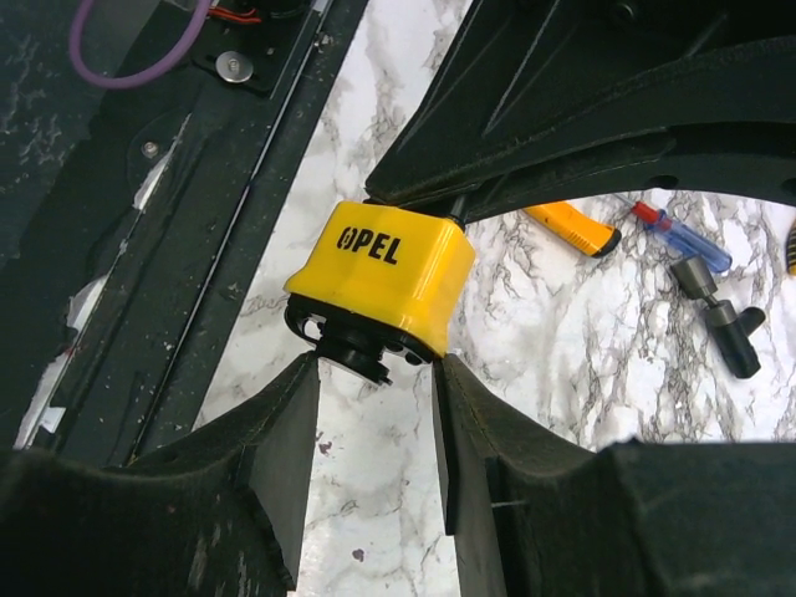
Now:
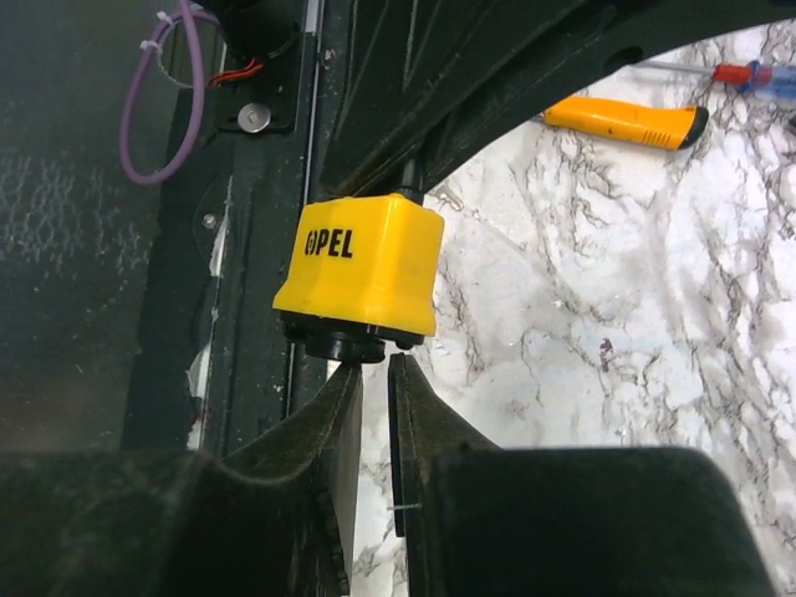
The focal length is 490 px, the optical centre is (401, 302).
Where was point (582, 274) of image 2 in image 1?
[486, 332]
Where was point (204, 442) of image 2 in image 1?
[64, 377]
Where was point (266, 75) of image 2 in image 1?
[260, 31]
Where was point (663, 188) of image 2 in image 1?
[570, 283]
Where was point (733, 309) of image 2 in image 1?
[589, 401]
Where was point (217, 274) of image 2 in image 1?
[139, 207]
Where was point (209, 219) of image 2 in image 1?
[150, 148]
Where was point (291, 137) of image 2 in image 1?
[265, 103]
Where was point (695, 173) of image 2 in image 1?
[596, 280]
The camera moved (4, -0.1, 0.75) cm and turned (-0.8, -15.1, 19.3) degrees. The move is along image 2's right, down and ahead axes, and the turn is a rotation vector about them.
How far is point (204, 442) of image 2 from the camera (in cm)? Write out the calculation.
In image 1: (64, 377)
Lens distortion: small
Without the rotation = (64, 377) rotated by (0.8, 15.1, -19.3) degrees = (262, 436)
Disparity in x = 262 - 204 = 58 px
Pixels from centre = 262 - 401 = -139 px
Depth = (focal length · move right - pixels from centre · move ahead) / disparity = (490 · 4 - (-139) · 0.75) / 58 = (1960 - (-104.25)) / 58 = 2064.25 / 58 = 35.6 cm
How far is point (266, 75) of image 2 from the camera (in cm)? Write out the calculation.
In image 1: (260, 31)
Lens distortion: small
Without the rotation = (260, 31) rotated by (0.8, 15.1, -19.3) degrees = (313, 77)
Disparity in x = 313 - 266 = 47 px
Pixels from centre = 313 - 401 = -88 px
Depth = (focal length · move right - pixels from centre · move ahead) / disparity = (490 · 4 - (-88) · 0.75) / 47 = (1960 - (-66)) / 47 = 2026 / 47 = 43.1 cm
